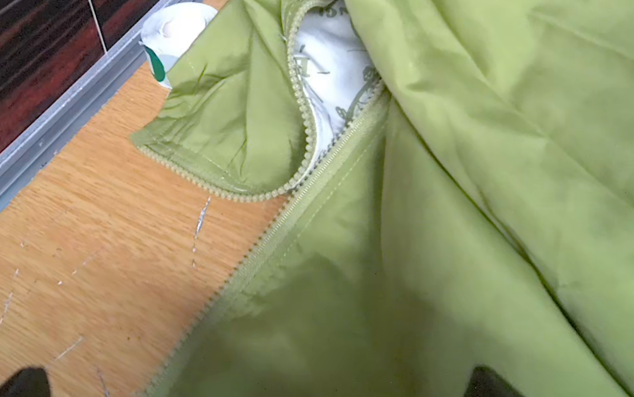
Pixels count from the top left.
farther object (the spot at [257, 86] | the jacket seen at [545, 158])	the spot at [257, 86]
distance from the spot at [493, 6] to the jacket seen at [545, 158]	65 mm
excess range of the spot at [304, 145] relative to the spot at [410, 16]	34 mm
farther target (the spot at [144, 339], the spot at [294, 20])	the spot at [294, 20]
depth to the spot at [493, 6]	182 mm
